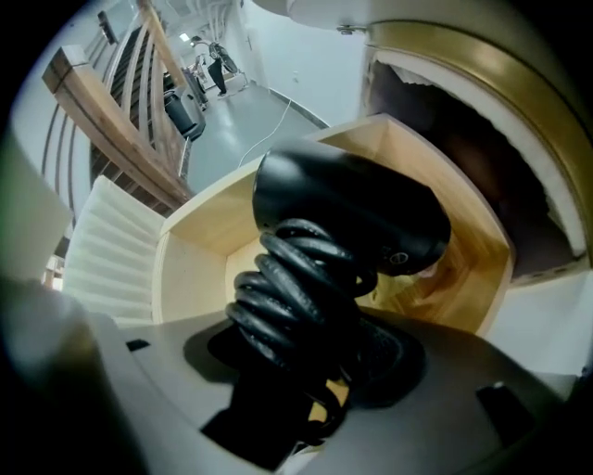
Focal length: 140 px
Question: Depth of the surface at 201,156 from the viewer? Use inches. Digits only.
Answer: 40.5

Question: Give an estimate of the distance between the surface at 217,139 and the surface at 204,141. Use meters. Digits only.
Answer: 0.175

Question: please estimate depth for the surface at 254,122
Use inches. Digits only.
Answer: 46.0

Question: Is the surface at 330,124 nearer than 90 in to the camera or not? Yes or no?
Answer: yes

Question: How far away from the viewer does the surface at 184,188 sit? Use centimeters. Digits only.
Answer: 75.0

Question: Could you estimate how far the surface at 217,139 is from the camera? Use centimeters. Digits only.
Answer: 110.4

